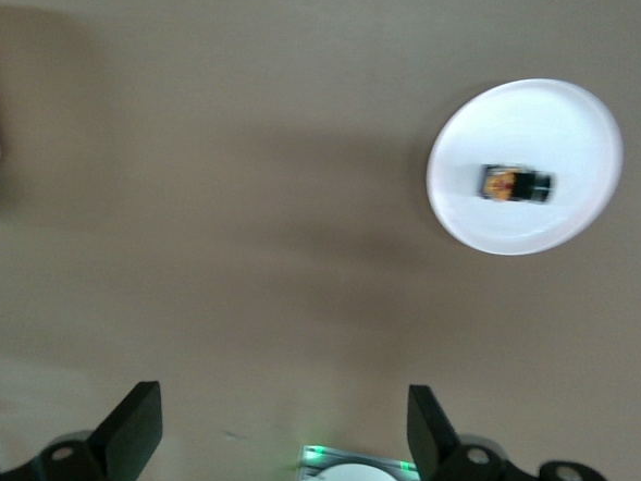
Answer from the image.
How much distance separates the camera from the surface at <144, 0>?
Approximately 43.6 cm
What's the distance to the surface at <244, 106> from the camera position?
Approximately 46.4 cm
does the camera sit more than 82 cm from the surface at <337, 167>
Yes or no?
No
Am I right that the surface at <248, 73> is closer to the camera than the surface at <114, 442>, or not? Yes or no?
No
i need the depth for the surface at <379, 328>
Approximately 54.7 cm
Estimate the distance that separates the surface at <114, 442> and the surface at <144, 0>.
Approximately 46.3 cm
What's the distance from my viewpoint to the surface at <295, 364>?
Approximately 58.4 cm
